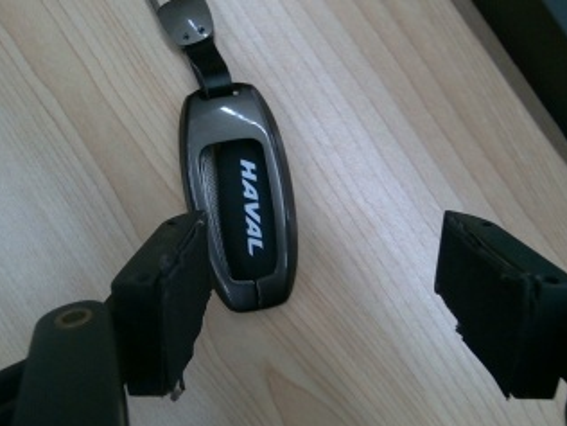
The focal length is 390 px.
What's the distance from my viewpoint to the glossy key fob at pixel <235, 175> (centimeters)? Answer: about 14.9 cm
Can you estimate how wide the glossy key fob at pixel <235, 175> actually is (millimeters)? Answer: about 39 mm
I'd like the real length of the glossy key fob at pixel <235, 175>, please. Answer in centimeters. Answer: about 8.2 cm
